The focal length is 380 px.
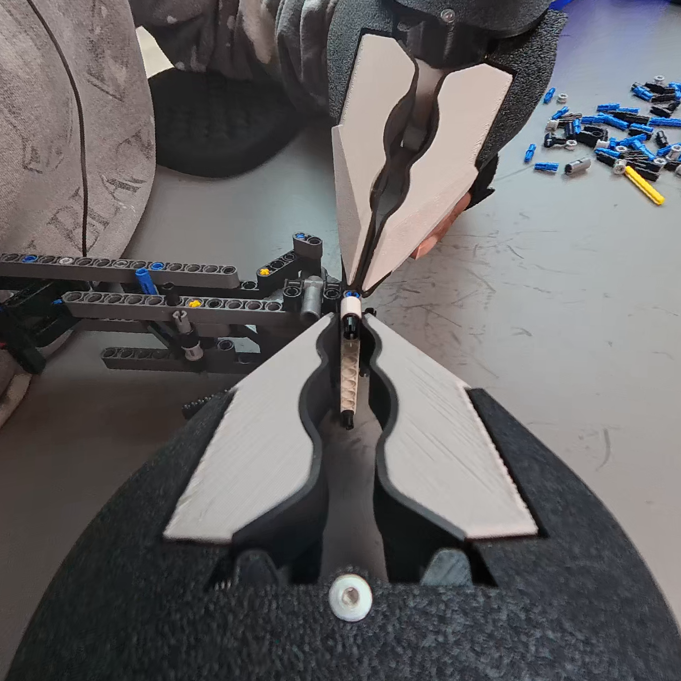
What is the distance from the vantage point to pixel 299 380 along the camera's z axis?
9.8cm

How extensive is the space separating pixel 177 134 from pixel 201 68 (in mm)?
101

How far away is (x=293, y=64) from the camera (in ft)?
0.973

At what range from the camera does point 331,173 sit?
30.3cm

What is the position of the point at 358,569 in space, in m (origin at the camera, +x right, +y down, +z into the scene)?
(0.008, 0.092, 0.145)

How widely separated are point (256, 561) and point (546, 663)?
41 mm

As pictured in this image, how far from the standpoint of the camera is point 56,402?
0.210 meters

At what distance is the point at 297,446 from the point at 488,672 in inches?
1.90

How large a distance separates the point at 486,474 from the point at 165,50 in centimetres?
44.8

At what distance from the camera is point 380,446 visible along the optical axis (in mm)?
79

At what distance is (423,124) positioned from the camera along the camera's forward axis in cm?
18.6

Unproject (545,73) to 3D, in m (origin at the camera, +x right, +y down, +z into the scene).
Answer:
(0.080, -0.103, 0.148)

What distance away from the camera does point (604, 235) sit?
0.772 feet

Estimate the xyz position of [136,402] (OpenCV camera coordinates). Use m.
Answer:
(-0.108, 0.034, 0.205)

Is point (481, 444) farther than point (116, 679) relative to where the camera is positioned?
Yes

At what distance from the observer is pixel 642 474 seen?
0.156 metres

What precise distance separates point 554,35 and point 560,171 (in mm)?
147

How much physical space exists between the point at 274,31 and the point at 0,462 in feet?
1.118

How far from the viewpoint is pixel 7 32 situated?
0.193m
